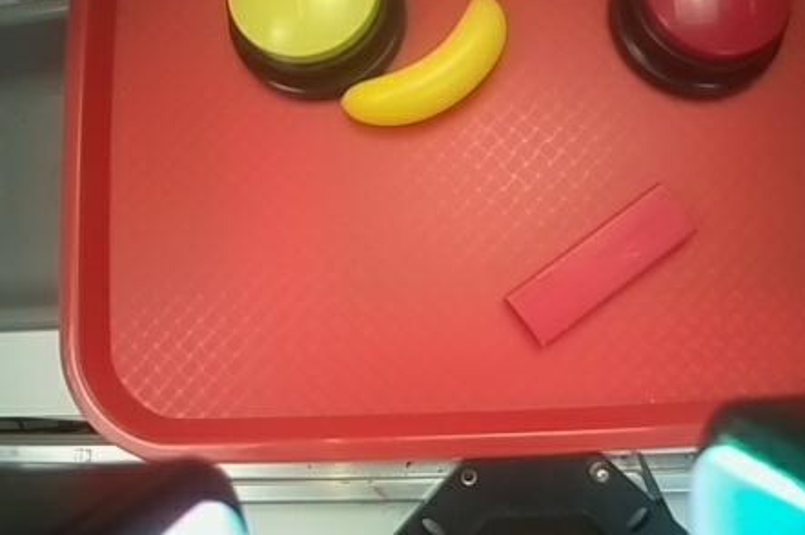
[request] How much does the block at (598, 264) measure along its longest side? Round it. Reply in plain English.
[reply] close to 9 cm
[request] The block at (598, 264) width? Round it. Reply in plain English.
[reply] Somewhere near 3 cm.
